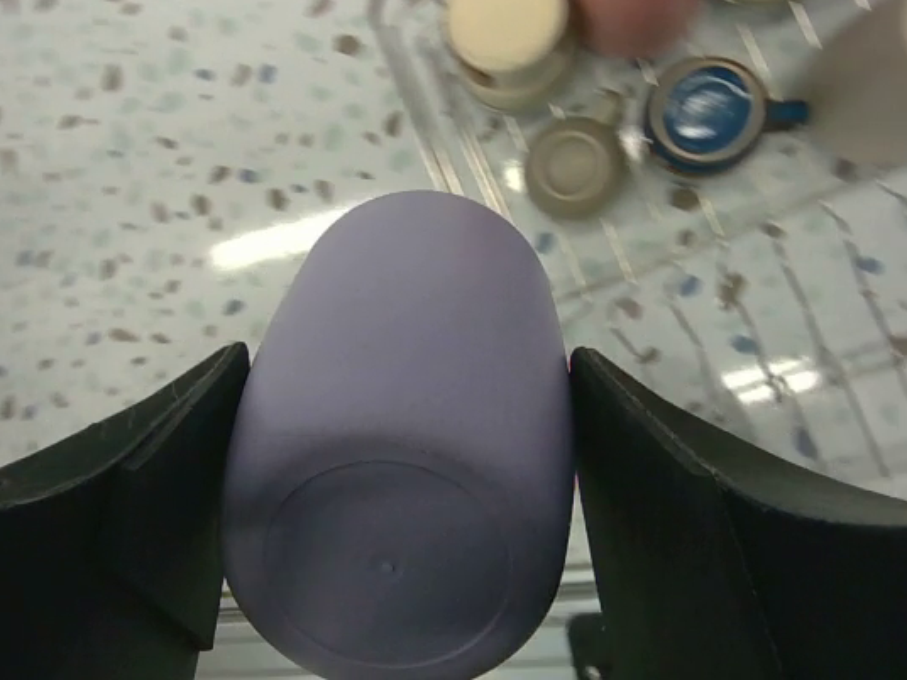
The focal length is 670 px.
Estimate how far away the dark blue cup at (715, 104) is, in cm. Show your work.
Actual span ≈ 5.5 cm
Endpoints: (689, 60), (746, 154)
Apparent span = √((746 - 689)² + (154 - 60)²) = 110 px
Depth = focal length · actual span / apparent span = 670 · 5.5 / 110 = 33.5 cm
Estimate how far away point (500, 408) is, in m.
0.110
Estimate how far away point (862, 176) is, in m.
0.406
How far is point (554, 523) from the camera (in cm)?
10.8
